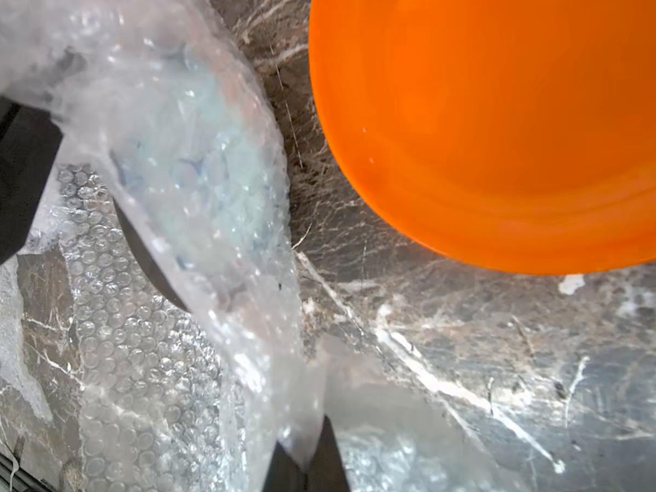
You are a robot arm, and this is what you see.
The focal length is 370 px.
Say the depth of the bright orange plate at (577,86). Report lengths in cm. Number only.
11.5

closest to cam between the spot at (323,88) and the spot at (10,125)?
spot at (10,125)

I'd like to know the distance between the bright orange plate at (577,86) and the spot at (643,116). Report lengths in cm. Number only.
1.9

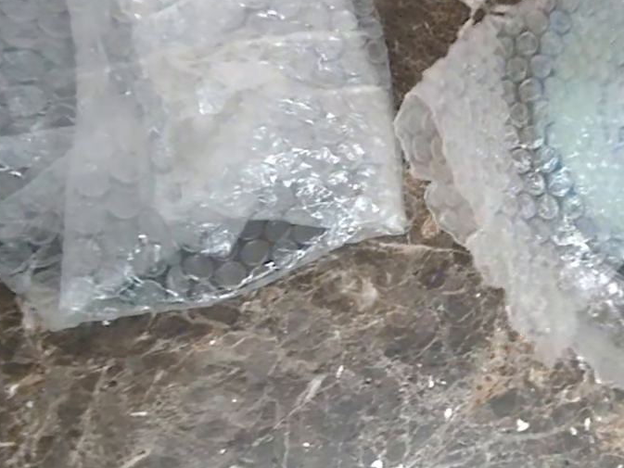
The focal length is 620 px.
Say the depth of the spot at (593,9). Report lengths in cm. Number only.
24.5

closest to cam between the spot at (19,291) and the spot at (568,88)?
spot at (19,291)

I'd like to know the distance between the spot at (530,459) and the spot at (568,88). Report lengths in cm. Number only.
14.5

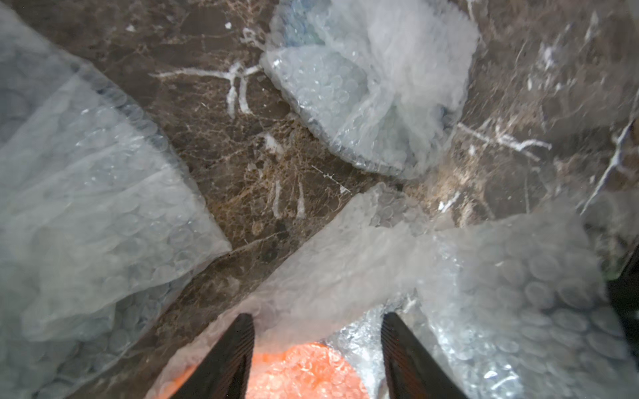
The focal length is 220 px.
Say the depth of the spot at (581,16). Report lengths in cm. Number only.
27.2

I'd like to know the distance between the spot at (216,177) and the plate at (304,373). Report lengths in cm. Number only.
12.4

